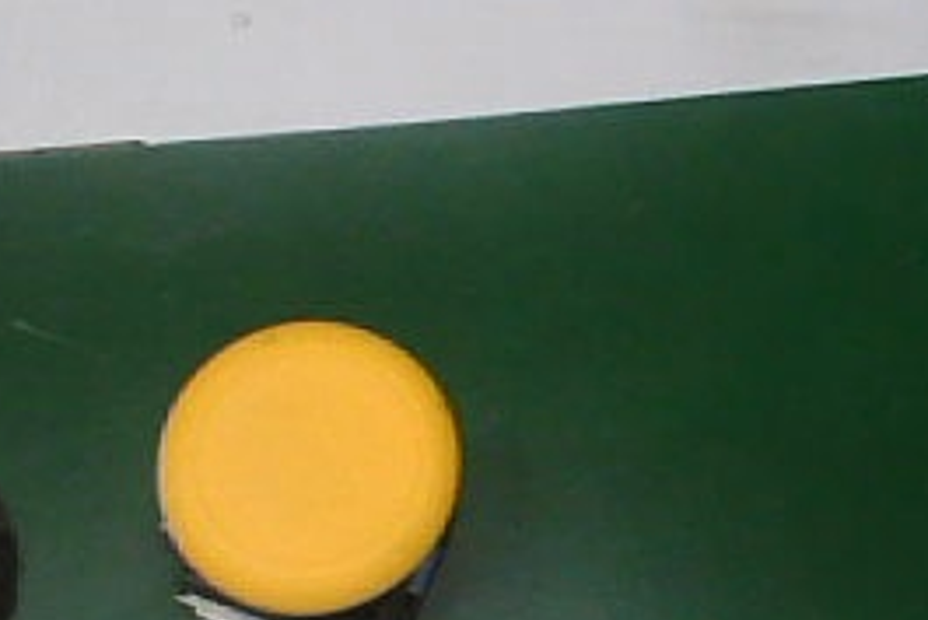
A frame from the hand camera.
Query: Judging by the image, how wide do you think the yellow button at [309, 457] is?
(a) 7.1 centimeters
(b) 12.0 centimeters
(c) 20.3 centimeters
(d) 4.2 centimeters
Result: (d)
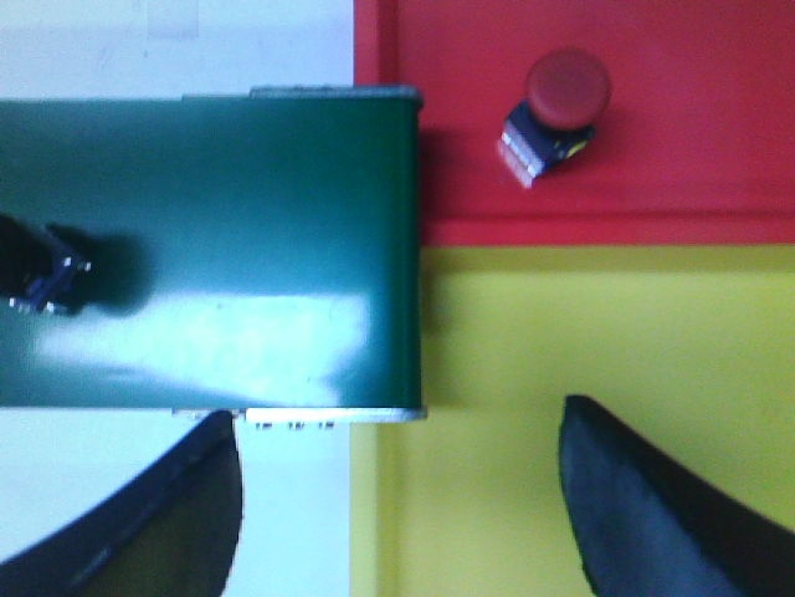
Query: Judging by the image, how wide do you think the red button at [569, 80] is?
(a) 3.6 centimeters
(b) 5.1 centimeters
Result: (a)
